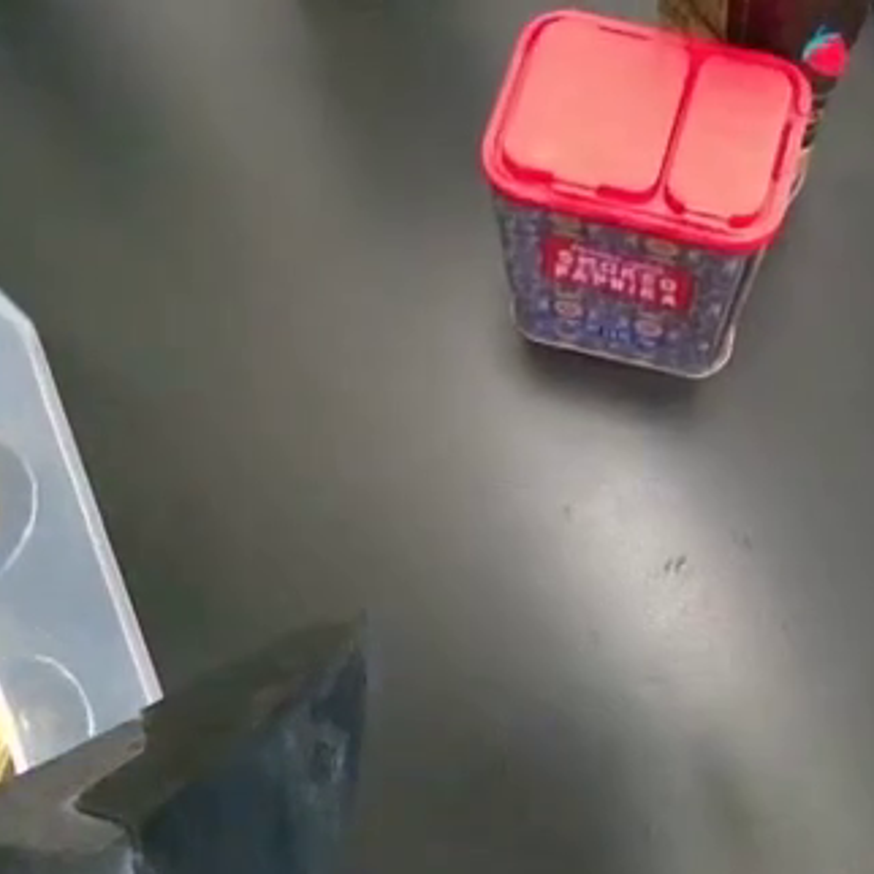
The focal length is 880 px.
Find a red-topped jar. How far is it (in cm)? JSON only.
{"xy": [644, 137], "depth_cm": 18.6}
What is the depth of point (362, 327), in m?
0.27
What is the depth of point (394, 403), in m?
0.26
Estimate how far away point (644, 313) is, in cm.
22.7
